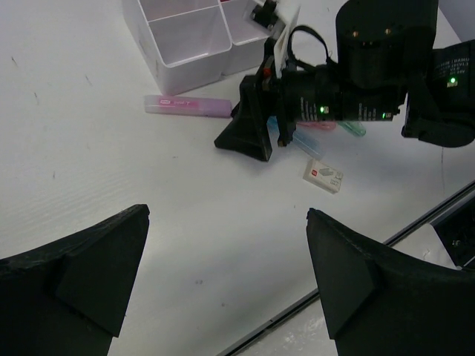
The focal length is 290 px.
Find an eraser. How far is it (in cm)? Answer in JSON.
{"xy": [320, 174], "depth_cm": 41.9}
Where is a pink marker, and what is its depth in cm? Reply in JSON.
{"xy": [157, 104], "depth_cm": 39.2}
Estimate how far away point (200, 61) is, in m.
0.355
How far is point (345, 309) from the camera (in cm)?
9.5
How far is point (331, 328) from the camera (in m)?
0.109
